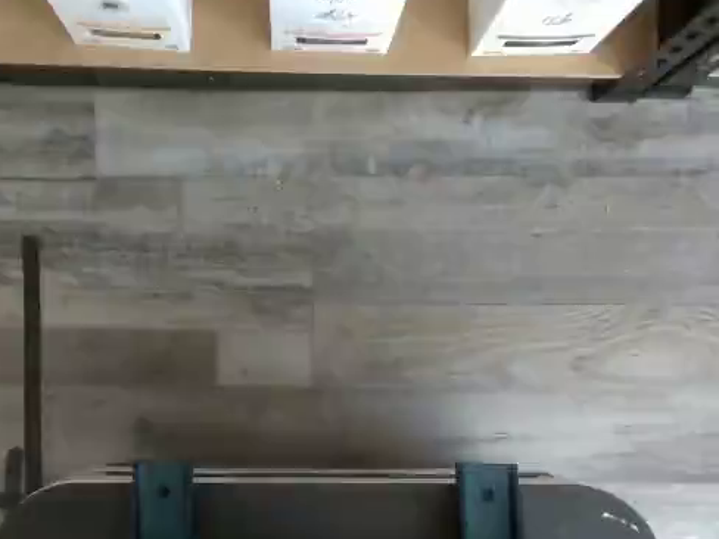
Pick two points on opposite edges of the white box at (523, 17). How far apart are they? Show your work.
Physical span ~ 14.7 cm
Edges: (469, 17), (623, 17)
Span in the image = 623 - 469 = 154 px
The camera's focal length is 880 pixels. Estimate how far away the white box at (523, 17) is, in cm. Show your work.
Distance from the camera = focal length * physical span / span in the image = 880 * 14.7 / 154 = 84.0 cm
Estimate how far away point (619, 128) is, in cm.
98.9
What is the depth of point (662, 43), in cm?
85.9
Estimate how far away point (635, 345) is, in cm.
98.3
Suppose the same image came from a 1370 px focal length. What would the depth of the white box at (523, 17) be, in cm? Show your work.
Distance from the camera = focal length * physical span / span in the image = 1370 * 14.7 / 154 = 130.8 cm
